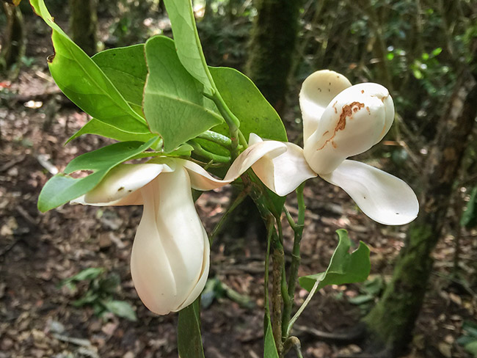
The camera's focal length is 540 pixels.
(1) Identify whichever of the white magnolia flower near (166,224) and the green stem near (293,259) lies farther from the camera.
Solution: the green stem
(2) How far from the camera would you say the magnolia bud near (349,126) is (centimeters)?
Solution: 29.1 cm
(3) Compare the depth of the small green leaflet near (86,162) and the spot at pixel (357,256); which is closer to the camera?
Solution: the small green leaflet near (86,162)
(4) How far is the spot at pixel (168,166) from where the picture was taken (centimeters)?
Solution: 26.1 cm
